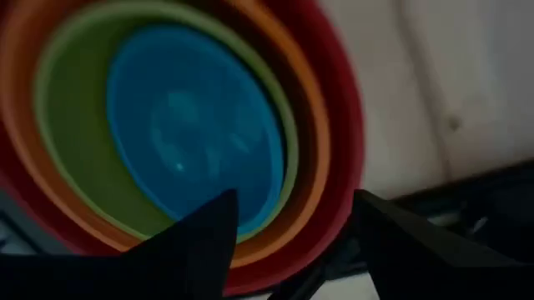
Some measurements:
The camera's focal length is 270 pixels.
**Which way is the blue bowl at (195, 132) from the gripper, left or right?**
Left

**How far ahead along the tool axis is the blue bowl from the TCP in inches?**
4.6 inches

